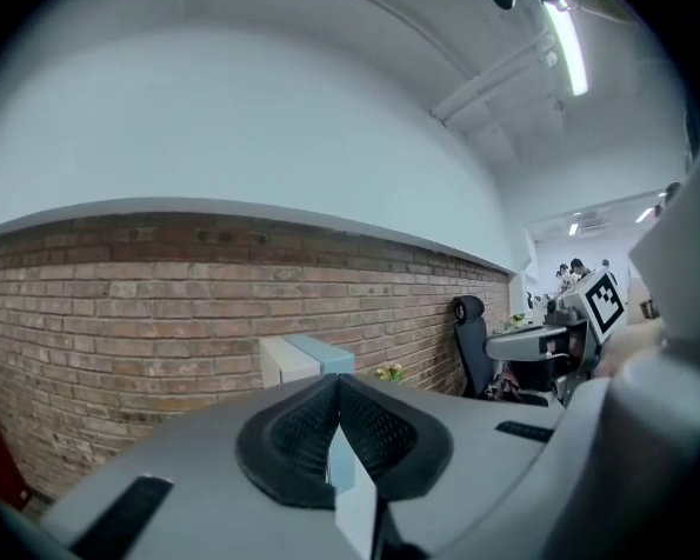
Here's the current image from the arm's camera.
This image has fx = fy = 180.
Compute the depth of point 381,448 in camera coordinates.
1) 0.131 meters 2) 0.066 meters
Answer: 2)
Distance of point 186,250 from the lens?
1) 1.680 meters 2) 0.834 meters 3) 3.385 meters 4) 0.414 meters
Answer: 4)
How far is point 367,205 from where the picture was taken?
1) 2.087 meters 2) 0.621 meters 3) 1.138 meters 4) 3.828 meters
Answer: 2)
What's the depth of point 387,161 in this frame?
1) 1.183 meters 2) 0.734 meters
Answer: 2)
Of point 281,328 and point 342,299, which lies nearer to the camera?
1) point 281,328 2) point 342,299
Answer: 1)
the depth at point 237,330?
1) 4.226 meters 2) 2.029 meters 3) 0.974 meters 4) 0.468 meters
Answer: 4)
